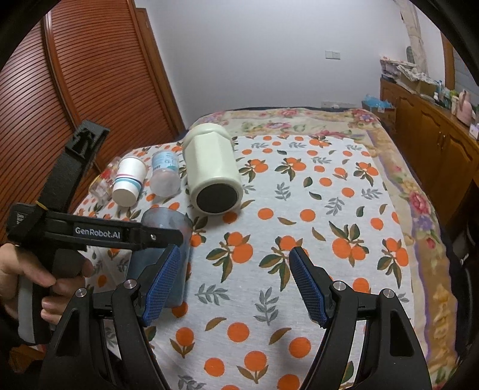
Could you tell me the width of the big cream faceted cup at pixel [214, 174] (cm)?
approx. 6.8 cm
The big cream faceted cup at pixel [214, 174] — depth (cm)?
approx. 21.4 cm
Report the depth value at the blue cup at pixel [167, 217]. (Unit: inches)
approx. 7.6 in
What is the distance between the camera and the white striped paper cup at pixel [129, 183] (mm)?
approx. 296 mm
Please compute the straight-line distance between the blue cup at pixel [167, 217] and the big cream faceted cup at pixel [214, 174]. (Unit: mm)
approx. 74 mm
